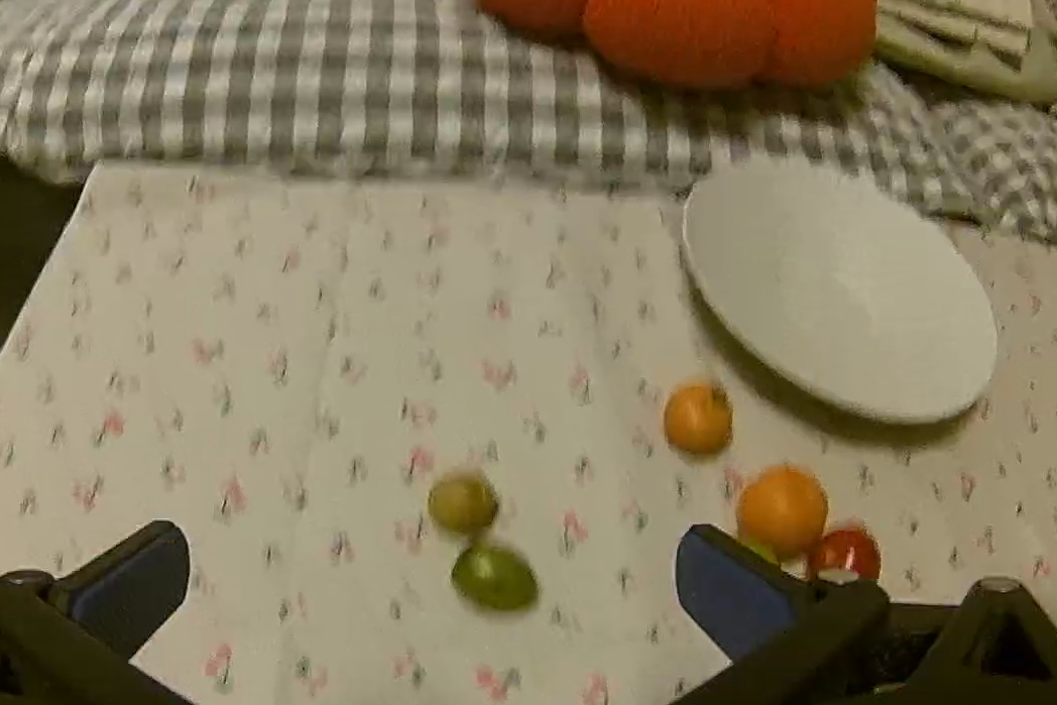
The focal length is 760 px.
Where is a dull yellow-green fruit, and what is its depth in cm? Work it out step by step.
Location: (464, 503)
Edges: (427, 504), (497, 504)
Size in pixels = 497 - 427 = 70 px
Actual size ~ 3.0 cm
Distance = focal length * actual size / size in pixels = 760 * 3.0 / 70 = 32.6 cm
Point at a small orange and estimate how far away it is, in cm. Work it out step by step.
Location: (698, 420)
Edges: (697, 381), (697, 457)
Size in pixels = 457 - 381 = 76 px
Actual size ~ 3.6 cm
Distance = focal length * actual size / size in pixels = 760 * 3.6 / 76 = 36.0 cm
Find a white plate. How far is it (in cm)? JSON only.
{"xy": [837, 291], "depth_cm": 42.7}
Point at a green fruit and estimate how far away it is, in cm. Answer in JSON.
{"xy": [494, 579], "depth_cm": 28.8}
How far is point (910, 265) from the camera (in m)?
0.418
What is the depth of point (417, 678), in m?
0.277
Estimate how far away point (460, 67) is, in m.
0.472
